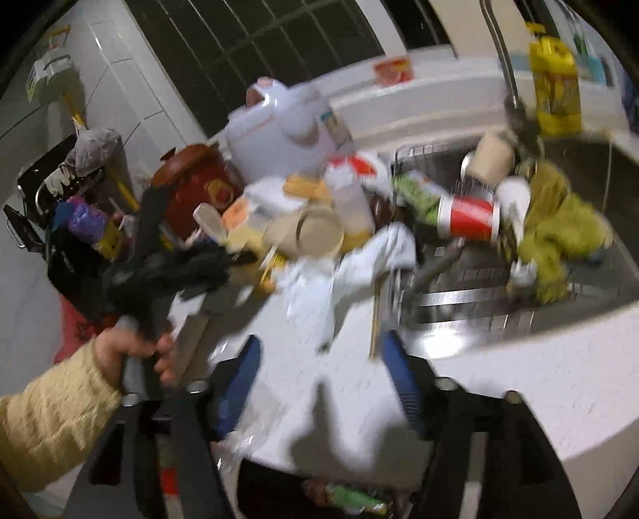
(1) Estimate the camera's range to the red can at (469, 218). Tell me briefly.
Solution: Roughly 26.1 centimetres.
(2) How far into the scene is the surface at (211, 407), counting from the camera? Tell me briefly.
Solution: About 6.8 centimetres.
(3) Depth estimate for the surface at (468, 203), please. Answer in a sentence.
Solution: It's about 26.8 centimetres away.
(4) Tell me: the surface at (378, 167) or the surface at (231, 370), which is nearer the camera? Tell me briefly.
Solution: The surface at (231, 370), I think.
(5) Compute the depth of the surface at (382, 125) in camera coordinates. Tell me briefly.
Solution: Approximately 46.6 centimetres.
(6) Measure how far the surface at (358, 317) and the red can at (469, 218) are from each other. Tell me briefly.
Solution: Somewhere around 19.4 centimetres.
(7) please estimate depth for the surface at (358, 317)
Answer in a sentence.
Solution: Its depth is about 21.4 centimetres.
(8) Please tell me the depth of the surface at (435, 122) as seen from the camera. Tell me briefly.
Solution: 41.9 centimetres or so.
